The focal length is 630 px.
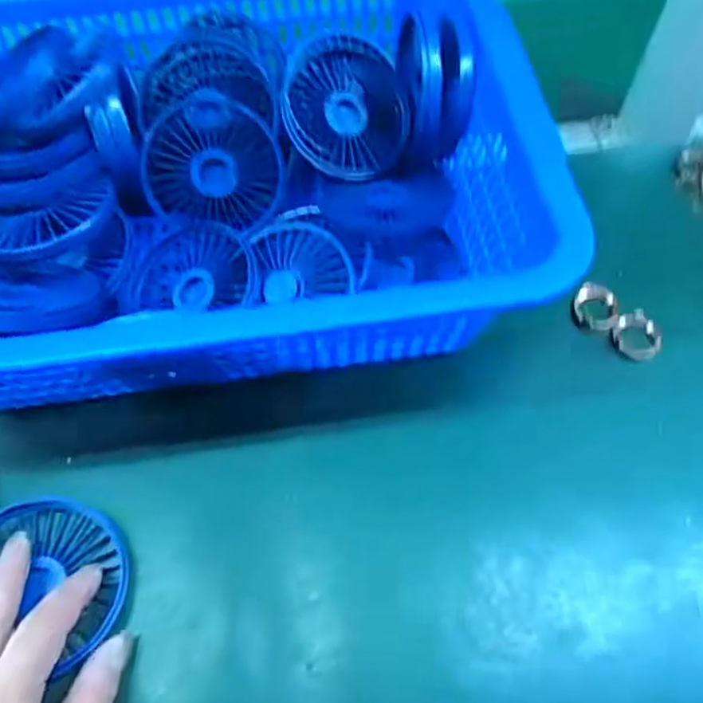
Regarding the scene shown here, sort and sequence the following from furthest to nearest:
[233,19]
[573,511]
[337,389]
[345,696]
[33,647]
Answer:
[233,19]
[337,389]
[573,511]
[345,696]
[33,647]

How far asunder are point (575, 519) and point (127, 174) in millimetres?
336

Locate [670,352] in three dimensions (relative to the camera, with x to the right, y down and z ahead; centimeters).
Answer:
(19.3, 0.1, 38.3)

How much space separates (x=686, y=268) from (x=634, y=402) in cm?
10.7

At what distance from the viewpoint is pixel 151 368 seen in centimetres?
35.8

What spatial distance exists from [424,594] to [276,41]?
1.213 ft

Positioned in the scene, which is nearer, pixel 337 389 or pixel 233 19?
pixel 337 389

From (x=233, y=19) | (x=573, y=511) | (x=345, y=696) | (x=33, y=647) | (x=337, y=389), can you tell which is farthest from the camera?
(x=233, y=19)

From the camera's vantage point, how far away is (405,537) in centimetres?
34.2

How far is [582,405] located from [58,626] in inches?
11.69

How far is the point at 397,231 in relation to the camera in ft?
1.364

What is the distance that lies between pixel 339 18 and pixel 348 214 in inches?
5.48

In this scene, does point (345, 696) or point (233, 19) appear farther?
point (233, 19)

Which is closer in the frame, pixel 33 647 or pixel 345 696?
pixel 33 647

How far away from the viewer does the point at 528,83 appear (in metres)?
0.341

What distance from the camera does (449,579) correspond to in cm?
33.1

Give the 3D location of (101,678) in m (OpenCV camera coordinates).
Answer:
(-0.116, 0.152, 0.294)

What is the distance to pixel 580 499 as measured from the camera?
0.348 m

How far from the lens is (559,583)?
325 mm

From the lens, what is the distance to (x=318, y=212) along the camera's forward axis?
1.384 feet

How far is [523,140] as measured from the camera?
333 millimetres

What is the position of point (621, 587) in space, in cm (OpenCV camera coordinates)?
(13.8, 12.1, 32.5)

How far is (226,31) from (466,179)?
0.196 m
